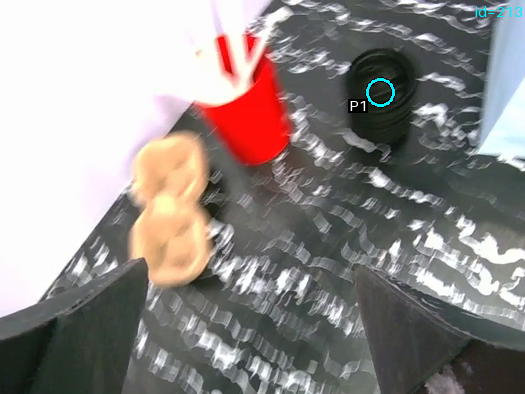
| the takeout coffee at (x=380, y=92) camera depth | 45 cm |
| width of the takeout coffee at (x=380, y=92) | 8 cm |
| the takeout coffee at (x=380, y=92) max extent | 11 cm |
